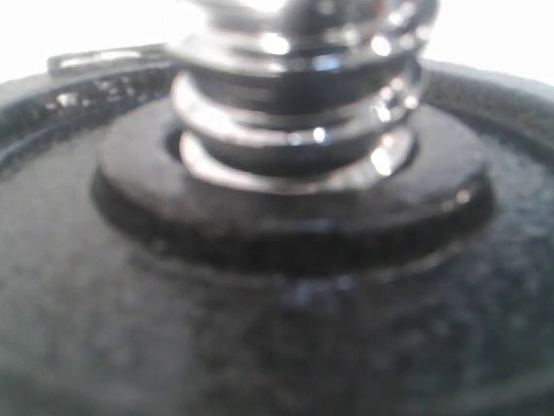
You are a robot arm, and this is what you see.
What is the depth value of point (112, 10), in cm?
23.8 centimeters.
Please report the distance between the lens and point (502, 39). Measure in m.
0.292 meters.
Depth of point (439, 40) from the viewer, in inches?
11.1 inches.
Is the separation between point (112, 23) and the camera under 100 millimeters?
No.
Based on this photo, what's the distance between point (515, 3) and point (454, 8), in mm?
43 millimeters.
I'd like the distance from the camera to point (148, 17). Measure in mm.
243 millimeters.
